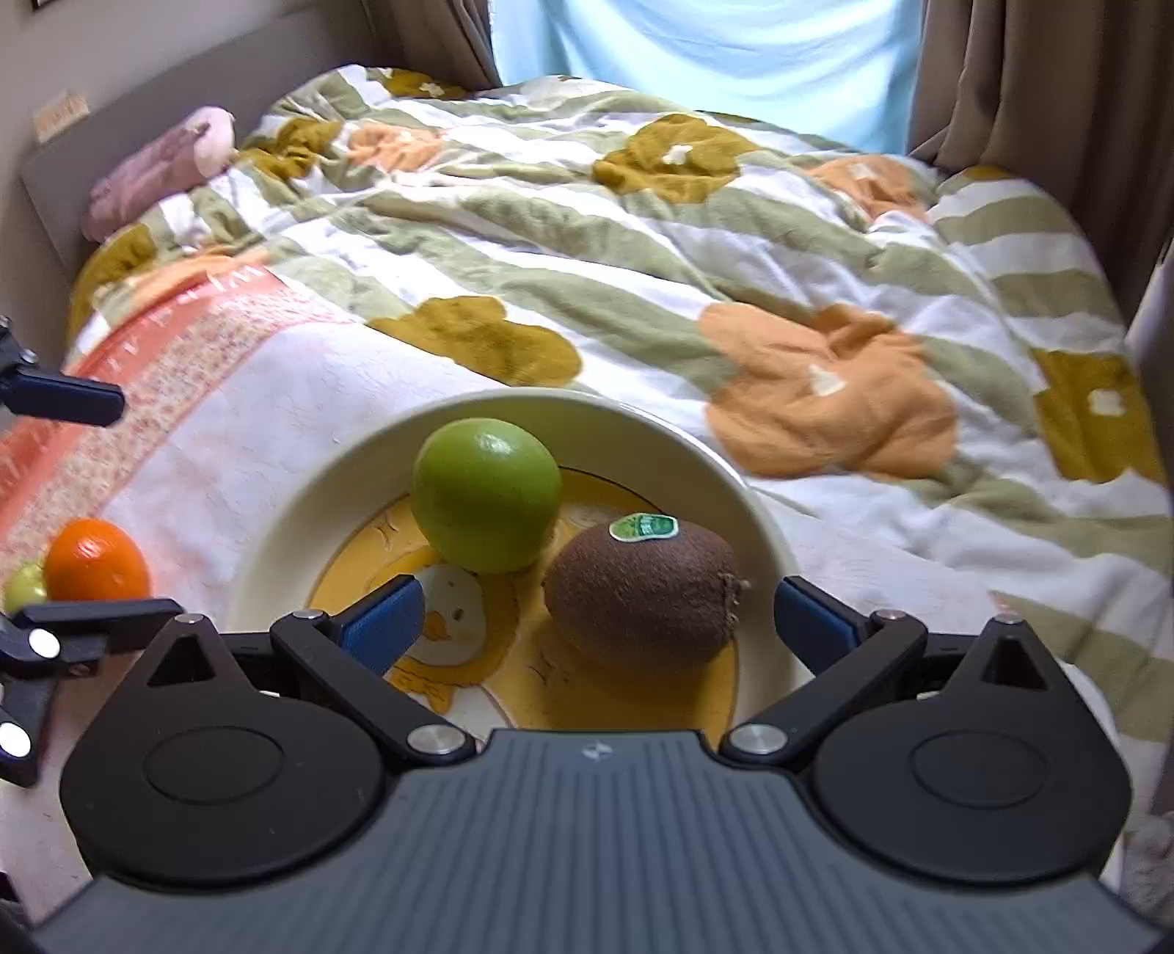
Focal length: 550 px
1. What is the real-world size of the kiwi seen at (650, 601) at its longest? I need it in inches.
Probably 2.3 inches.
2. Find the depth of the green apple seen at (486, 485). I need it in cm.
It's roughly 17.2 centimetres from the lens.
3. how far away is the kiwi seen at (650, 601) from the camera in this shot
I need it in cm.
Looks like 14.9 centimetres.
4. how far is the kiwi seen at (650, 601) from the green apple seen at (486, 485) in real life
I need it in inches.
Straight line: 2.5 inches.
